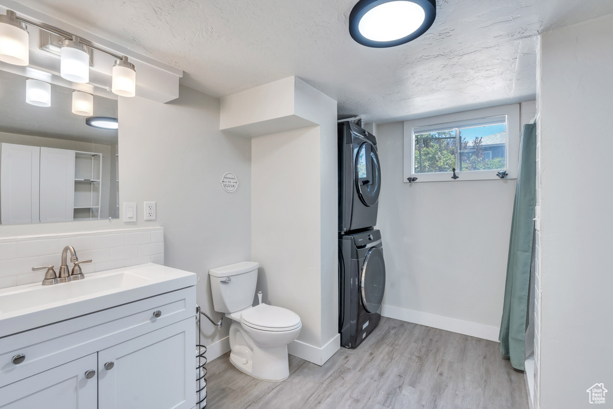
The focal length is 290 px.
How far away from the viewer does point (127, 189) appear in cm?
185

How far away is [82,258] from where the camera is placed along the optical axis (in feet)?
5.35

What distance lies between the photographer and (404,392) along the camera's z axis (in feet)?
6.44

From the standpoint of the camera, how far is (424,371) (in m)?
2.21

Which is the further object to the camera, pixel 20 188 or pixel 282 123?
pixel 282 123

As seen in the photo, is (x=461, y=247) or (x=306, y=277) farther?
(x=461, y=247)

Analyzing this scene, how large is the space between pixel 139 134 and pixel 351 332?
2.29m

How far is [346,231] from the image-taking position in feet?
8.59

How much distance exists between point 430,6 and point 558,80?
77cm

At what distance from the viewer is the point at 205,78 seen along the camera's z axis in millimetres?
2053

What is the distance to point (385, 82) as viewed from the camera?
214 cm

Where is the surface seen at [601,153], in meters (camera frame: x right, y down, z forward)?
(1.36, -0.24, 1.32)

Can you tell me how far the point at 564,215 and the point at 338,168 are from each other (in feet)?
5.25

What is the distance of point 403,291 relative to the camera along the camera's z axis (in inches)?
125

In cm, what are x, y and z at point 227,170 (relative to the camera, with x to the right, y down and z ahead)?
(-68, -29, 248)

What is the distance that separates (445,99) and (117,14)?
2392 millimetres

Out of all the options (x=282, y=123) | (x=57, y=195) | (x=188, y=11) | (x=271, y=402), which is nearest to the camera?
(x=188, y=11)

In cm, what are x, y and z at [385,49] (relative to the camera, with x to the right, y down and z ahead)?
(46, -90, 167)

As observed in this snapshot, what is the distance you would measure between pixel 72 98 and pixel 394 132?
2842mm

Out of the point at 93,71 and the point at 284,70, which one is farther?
the point at 284,70

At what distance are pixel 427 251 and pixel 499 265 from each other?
0.64 metres

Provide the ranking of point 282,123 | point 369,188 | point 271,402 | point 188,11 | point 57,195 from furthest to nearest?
point 369,188 > point 282,123 > point 271,402 > point 57,195 > point 188,11

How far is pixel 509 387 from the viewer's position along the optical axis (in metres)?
2.01
